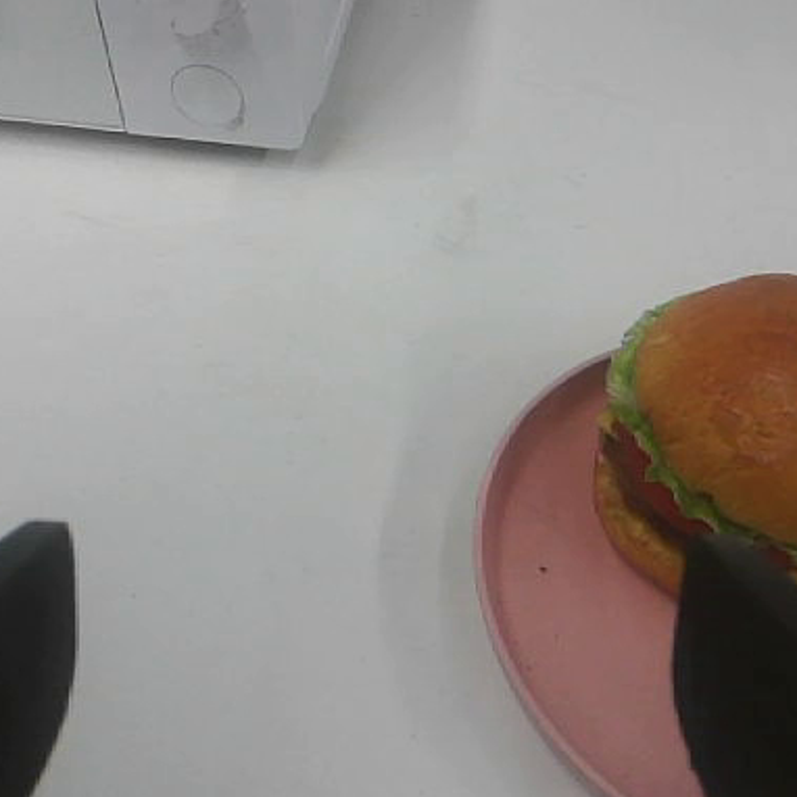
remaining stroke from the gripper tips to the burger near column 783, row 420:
16.3 cm
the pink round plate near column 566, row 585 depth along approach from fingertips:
21.3 cm
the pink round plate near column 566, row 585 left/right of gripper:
right
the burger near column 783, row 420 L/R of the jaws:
right
